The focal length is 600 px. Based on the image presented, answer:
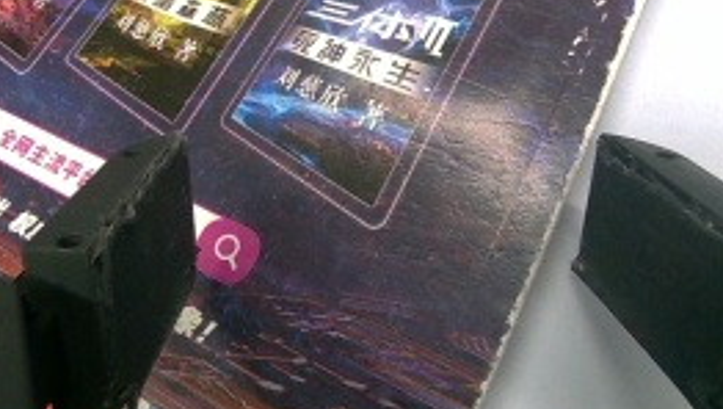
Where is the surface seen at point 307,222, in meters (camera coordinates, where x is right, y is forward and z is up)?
(-0.010, 0.113, -0.003)

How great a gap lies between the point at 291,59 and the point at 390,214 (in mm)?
42

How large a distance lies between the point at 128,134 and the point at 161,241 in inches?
1.76

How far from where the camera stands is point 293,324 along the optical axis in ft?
0.351

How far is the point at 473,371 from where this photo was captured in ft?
0.330

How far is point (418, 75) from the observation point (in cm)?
12.1

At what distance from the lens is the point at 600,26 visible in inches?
4.69

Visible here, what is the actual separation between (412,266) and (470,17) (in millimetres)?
54

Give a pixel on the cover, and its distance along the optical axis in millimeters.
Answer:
[335, 100], 122 millimeters

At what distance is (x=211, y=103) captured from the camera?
12.7 centimetres

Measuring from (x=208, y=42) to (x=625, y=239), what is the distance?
0.096 m

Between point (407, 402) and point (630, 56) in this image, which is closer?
point (407, 402)

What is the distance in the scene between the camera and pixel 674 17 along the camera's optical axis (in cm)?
12.2

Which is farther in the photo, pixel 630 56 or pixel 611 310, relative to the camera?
pixel 630 56

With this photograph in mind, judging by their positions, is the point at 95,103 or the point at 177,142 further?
the point at 95,103

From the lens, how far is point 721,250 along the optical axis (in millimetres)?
67

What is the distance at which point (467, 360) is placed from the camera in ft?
0.332

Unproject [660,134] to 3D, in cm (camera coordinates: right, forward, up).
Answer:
(5.6, 11.3, 1.3)
